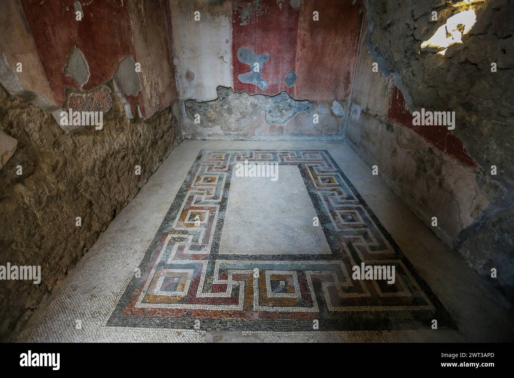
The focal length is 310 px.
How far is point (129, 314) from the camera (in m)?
1.712
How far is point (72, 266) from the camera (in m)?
1.957
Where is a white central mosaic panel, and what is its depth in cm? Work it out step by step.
Pixel: (271, 217)
Edge pixels: (226, 210), (321, 227)
Apparent size = √((321 − 226)² + (227 − 210)²) = 97 px
Real size ≈ 78.0 cm
Distance = focal length × real size / apparent size = 310 × 78.0 / 97 = 249.3 cm
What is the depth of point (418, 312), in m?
1.749
